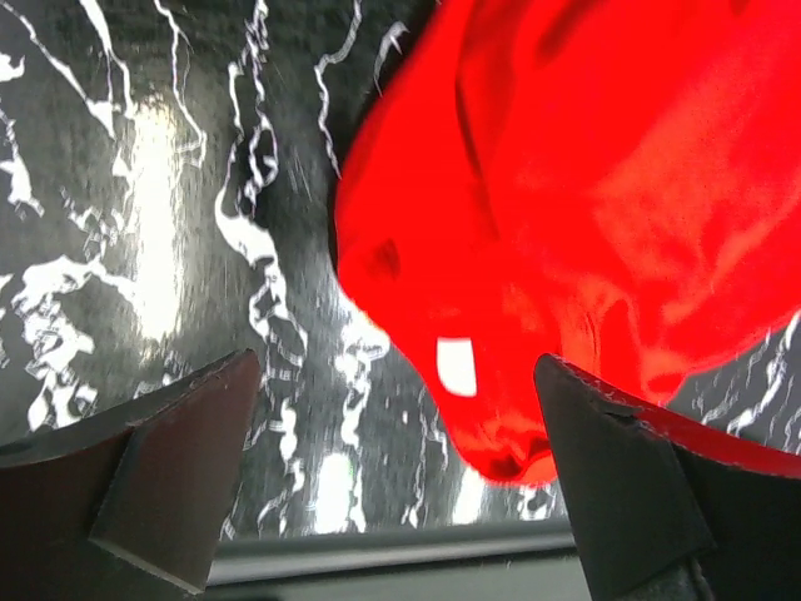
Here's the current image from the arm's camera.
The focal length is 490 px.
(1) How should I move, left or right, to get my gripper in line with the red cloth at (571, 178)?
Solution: right
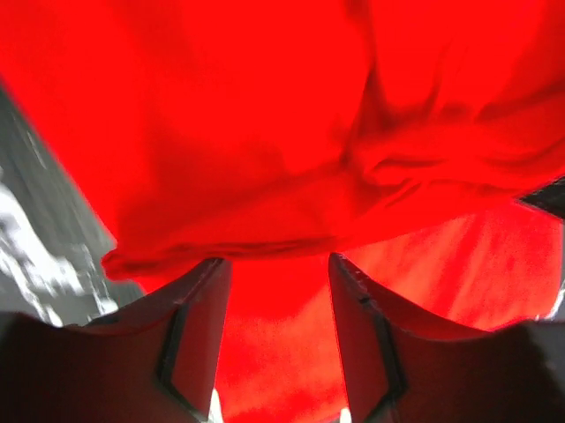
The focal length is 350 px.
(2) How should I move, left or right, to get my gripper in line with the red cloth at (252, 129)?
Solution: left
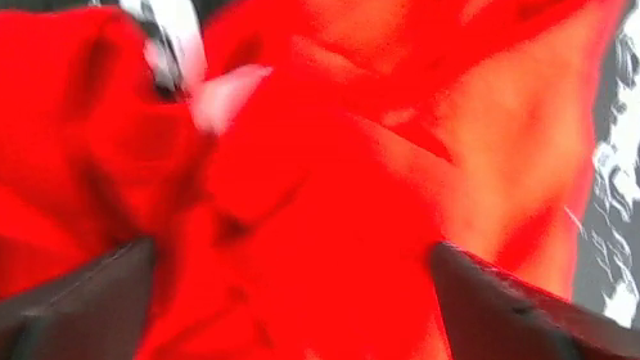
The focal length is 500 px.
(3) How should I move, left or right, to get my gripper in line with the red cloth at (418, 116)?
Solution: right
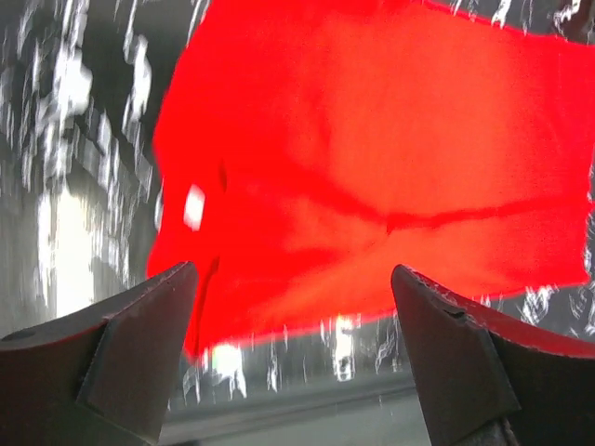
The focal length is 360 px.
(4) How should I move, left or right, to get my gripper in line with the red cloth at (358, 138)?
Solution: right
